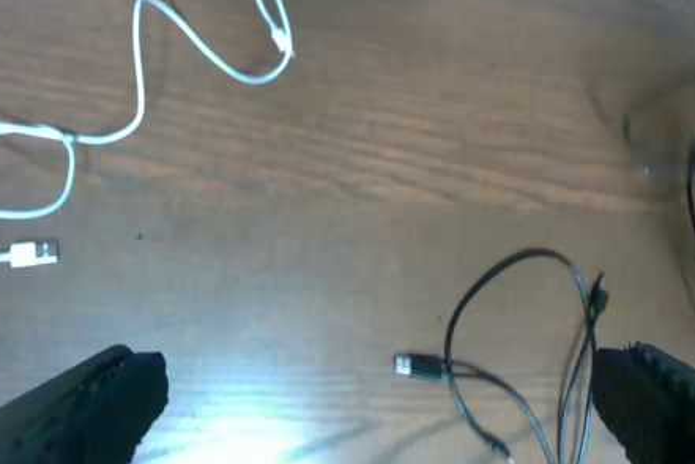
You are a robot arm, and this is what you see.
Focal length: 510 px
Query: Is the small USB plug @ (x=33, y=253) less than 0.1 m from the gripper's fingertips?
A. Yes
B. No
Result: B.
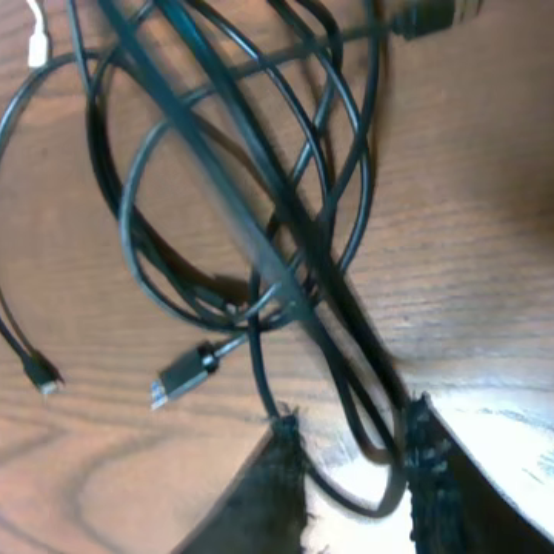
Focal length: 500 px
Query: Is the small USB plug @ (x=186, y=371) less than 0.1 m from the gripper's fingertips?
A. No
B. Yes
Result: A.
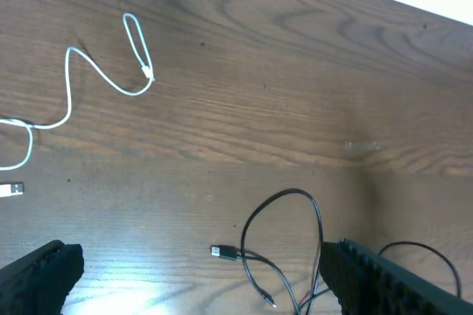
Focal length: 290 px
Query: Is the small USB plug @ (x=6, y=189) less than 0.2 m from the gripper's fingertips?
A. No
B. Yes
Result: A.
